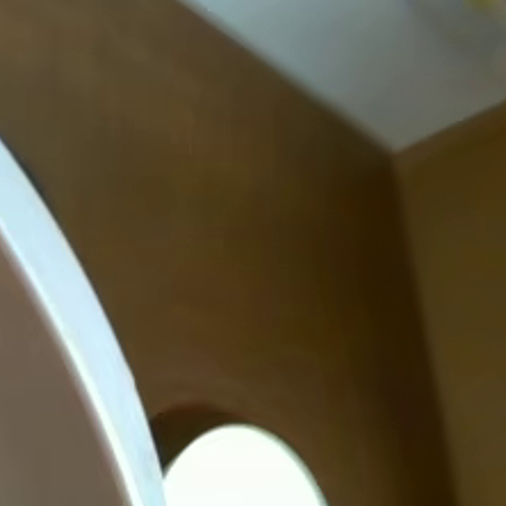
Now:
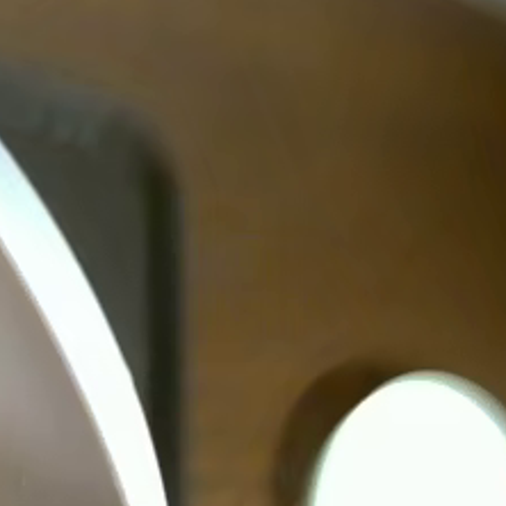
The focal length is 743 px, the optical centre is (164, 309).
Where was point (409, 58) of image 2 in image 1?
[268, 146]
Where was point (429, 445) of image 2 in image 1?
[251, 487]
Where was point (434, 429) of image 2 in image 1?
[256, 473]
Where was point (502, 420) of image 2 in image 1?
[308, 476]
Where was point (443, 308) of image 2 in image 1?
[275, 368]
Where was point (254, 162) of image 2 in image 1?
[126, 211]
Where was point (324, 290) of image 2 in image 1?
[175, 335]
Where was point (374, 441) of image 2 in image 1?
[205, 477]
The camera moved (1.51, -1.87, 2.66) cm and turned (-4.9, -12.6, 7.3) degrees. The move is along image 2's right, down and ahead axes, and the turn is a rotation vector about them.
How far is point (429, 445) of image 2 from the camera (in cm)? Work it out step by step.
In image 1: (251, 487)
Lens distortion: small
Corrected for the turn = (251, 487) rotated by (4.9, 12.6, -7.3) degrees = (440, 405)
Shift in y = 405 - 445 = -40 px
Pixels from centre = 405 - 309 = 96 px
Depth = (focal length × move down - pixels from centre × move ahead) / shift = (743 × (-1.87) - 96 × 2.66) / (-40) = (-1389.41 - 255.36) / (-40) = -1644.77 / (-40) = 41.1 cm
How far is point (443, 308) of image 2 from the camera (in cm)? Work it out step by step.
In image 1: (275, 368)
Lens distortion: small
Corrected for the turn = (275, 368) rotated by (4.9, 12.6, -7.3) degrees = (453, 280)
Shift in y = 280 - 308 = -28 px
Pixels from centre = 280 - 309 = -29 px
Depth = (focal length × move down - pixels from centre × move ahead) / shift = (743 × (-1.87) - (-29) × 2.66) / (-28) = (-1389.41 - (-77.14)) / (-28) = -1312.27 / (-28) = 46.9 cm
